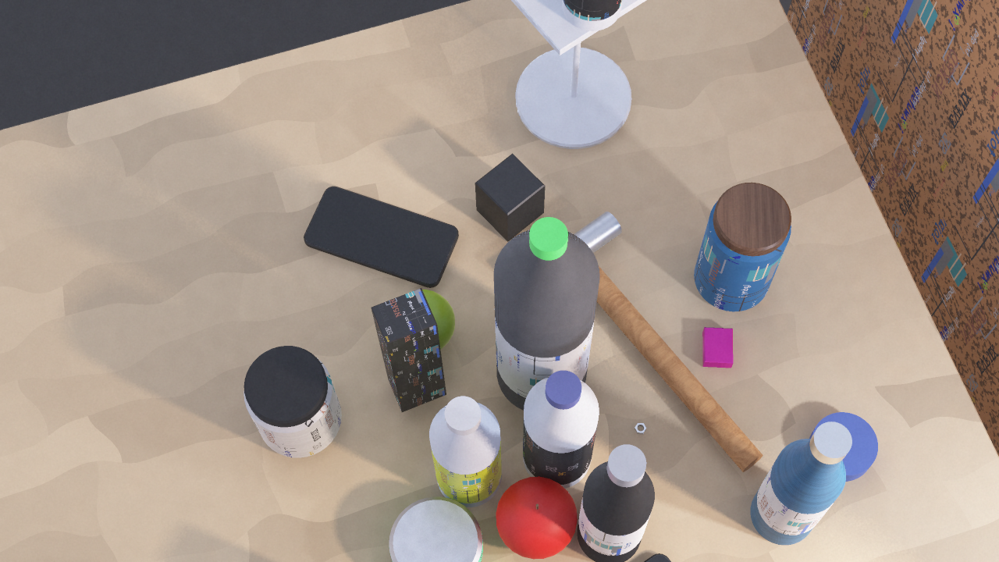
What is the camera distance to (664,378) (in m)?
1.375

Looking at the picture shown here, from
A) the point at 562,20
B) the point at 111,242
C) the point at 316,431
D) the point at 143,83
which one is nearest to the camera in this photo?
the point at 562,20

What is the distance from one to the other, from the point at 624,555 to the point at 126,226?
0.605 metres

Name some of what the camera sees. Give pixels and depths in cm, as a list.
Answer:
- jar (742, 247): 128.9 cm

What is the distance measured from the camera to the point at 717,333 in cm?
139.4

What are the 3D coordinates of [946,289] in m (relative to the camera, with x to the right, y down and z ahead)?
(0.505, 0.010, 1.615)

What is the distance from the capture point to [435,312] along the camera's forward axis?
1.360 meters

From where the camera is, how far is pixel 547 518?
1269 millimetres

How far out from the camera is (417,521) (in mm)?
1301

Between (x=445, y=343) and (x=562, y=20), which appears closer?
(x=562, y=20)

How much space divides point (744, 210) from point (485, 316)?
28.3 centimetres

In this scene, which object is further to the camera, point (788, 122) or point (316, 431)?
point (788, 122)

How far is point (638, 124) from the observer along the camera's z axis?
1505 mm

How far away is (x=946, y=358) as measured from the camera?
1397 mm

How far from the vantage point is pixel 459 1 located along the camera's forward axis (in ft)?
7.512

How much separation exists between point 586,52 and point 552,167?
140mm

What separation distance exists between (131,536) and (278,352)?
0.749ft

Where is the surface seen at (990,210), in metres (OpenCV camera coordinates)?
(0.499, -0.072, 1.455)
